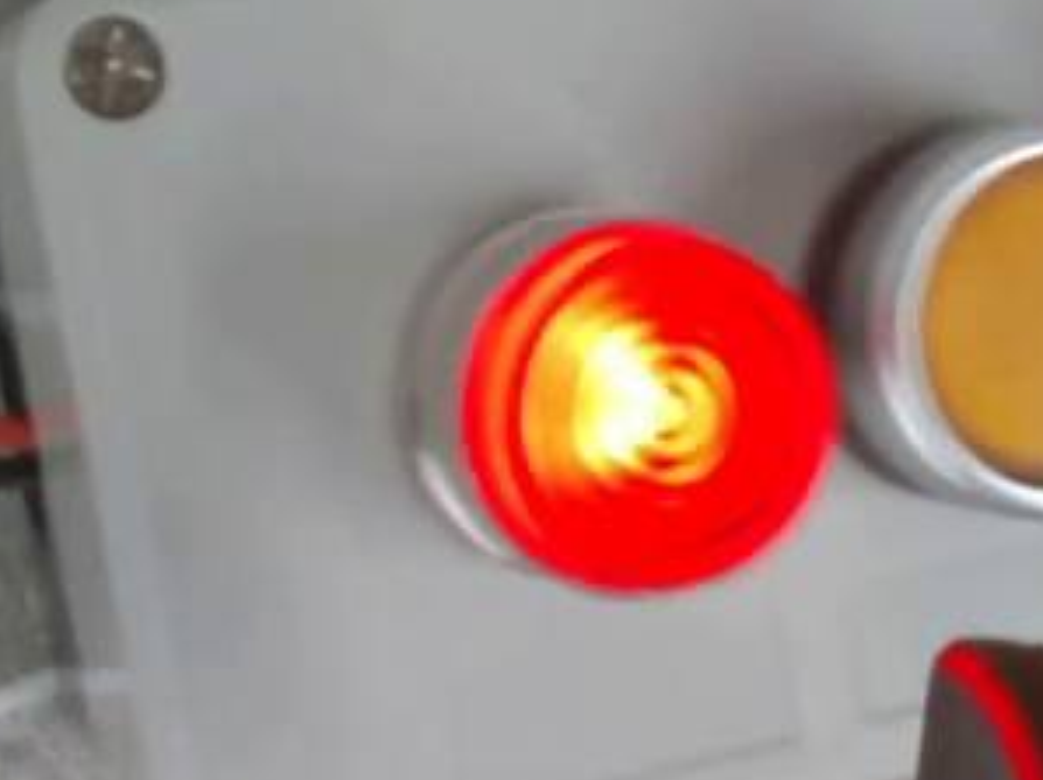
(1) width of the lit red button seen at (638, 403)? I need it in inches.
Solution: 1.0 in
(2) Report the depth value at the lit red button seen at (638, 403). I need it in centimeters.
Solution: 13.6 cm
